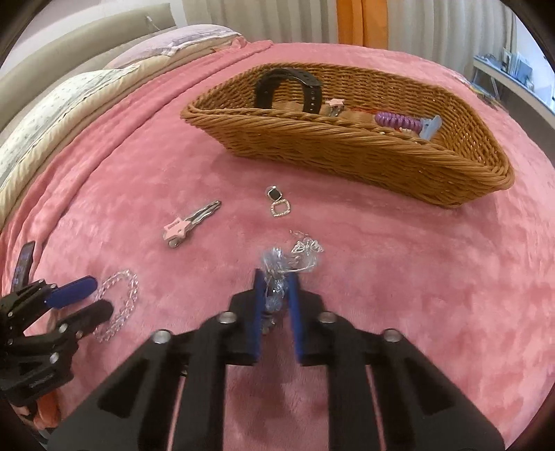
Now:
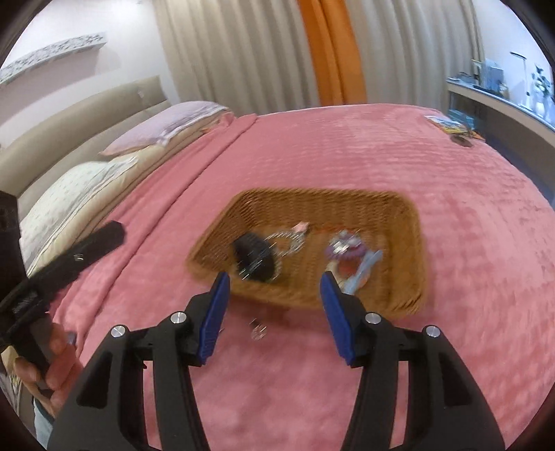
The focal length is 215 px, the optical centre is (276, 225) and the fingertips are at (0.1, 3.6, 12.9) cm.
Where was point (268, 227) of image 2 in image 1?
[292, 103]
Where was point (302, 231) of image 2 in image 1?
[337, 105]
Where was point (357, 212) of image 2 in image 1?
[404, 97]
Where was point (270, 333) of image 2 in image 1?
[298, 209]
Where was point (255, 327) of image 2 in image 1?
[275, 201]
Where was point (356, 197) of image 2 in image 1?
[404, 81]
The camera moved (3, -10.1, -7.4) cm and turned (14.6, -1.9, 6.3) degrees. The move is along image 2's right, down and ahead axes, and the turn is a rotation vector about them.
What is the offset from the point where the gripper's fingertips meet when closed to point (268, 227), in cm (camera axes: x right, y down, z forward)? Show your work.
In image 1: (292, 103)
Lens distortion: too large to triangulate
Estimated depth ≈ 36.2 cm
Right of the camera = (x - centre x) · depth / focal length = (268 - 276) · 36.2 / 215 = -1.3 cm
Down from the camera = (y - centre y) · depth / focal length = (227 - 225) · 36.2 / 215 = 0.3 cm
Offset = (right, down, depth) - fingertips = (-1.3, 0.3, 36.2) - (0.1, 3.6, 12.9) = (-1.4, -3.3, 23.3) cm
Is that point where the fingertips would close? no
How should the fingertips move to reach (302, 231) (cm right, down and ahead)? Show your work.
In image 1: (337, 105)
Lens distortion: too large to triangulate
Estimated depth ≈ 31.4 cm
Right of the camera = (x - centre x) · depth / focal length = (302 - 276) · 31.4 / 215 = 3.8 cm
Down from the camera = (y - centre y) · depth / focal length = (231 - 225) · 31.4 / 215 = 0.9 cm
Offset = (right, down, depth) - fingertips = (3.8, 0.9, 31.4) - (0.1, 3.6, 12.9) = (3.7, -2.7, 18.5) cm
Is that point where the fingertips would close? no
